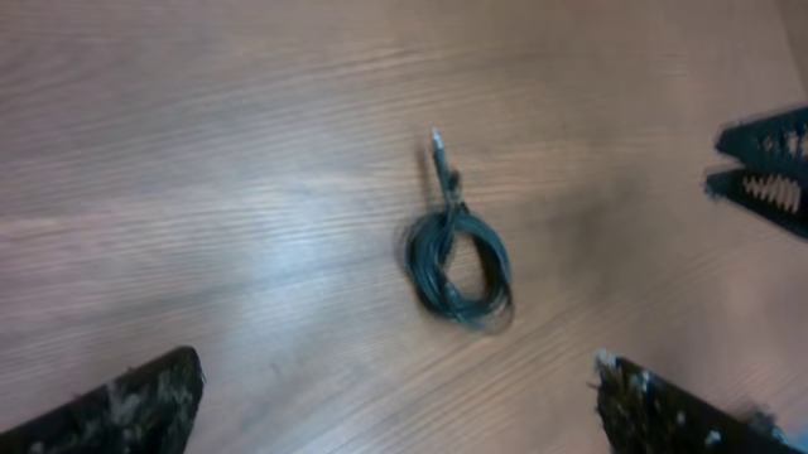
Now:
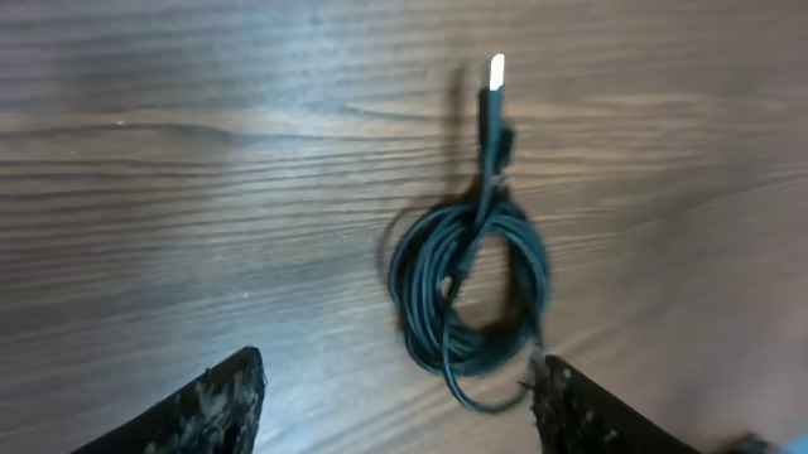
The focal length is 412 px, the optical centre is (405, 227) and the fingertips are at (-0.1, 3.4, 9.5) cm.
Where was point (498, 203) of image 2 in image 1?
[459, 212]
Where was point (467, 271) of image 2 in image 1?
[451, 257]
